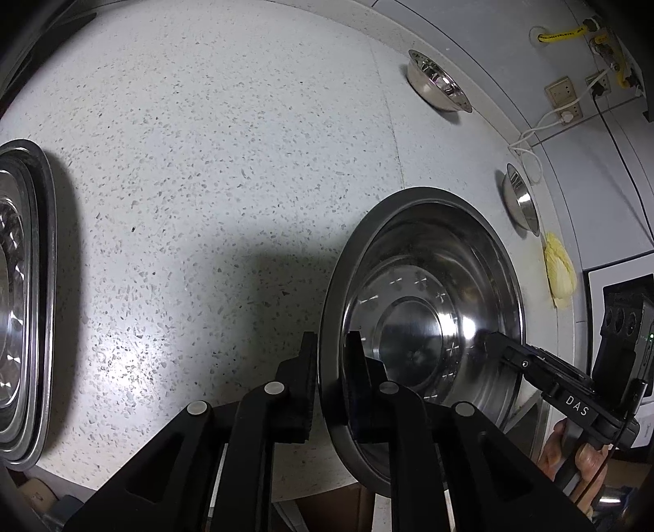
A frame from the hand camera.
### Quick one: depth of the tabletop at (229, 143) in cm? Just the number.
15.6

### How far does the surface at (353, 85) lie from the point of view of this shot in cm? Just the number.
23.5

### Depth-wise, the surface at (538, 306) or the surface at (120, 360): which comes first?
surface at (120, 360)

